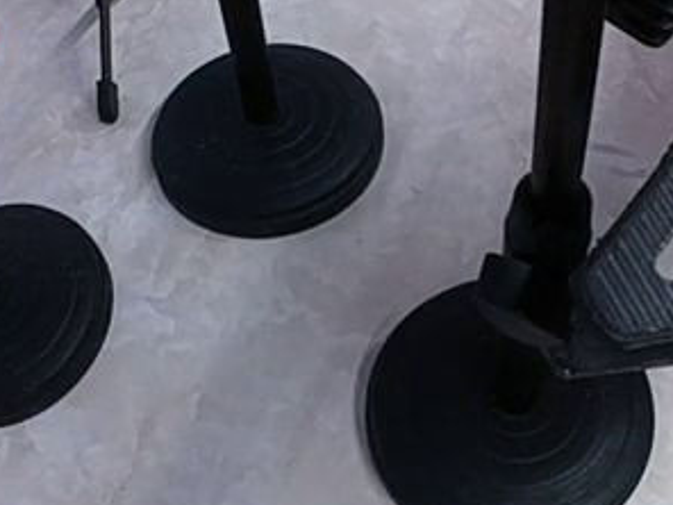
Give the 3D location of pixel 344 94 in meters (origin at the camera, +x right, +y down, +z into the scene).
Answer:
(0.004, -0.076, 0.384)

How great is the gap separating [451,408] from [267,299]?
9.5cm

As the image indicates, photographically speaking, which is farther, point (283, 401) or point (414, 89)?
point (414, 89)

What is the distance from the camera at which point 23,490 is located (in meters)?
0.31

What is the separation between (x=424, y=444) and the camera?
0.30 m

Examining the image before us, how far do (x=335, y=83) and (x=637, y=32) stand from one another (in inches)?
7.98

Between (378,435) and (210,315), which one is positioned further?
(210,315)

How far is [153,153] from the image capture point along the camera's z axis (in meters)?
0.38

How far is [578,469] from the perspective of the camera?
28.6cm

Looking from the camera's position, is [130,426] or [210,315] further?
[210,315]

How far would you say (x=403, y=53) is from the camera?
1.374 feet

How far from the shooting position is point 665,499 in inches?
11.34

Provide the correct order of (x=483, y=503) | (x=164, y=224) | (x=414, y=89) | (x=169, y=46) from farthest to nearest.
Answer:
1. (x=169, y=46)
2. (x=414, y=89)
3. (x=164, y=224)
4. (x=483, y=503)

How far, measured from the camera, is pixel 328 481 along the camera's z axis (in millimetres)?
303

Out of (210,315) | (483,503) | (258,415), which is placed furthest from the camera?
(210,315)

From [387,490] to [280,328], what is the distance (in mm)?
85

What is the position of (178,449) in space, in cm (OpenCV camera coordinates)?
(-6.4, 7.9, 31.4)

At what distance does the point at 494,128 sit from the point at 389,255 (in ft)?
0.29

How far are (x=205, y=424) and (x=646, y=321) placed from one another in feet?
0.71

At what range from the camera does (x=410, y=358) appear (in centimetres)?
31.6

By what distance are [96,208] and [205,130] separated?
6.5cm

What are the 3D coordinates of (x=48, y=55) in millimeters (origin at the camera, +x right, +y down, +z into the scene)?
(-167, -117, 442)

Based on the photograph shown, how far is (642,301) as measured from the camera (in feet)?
0.46
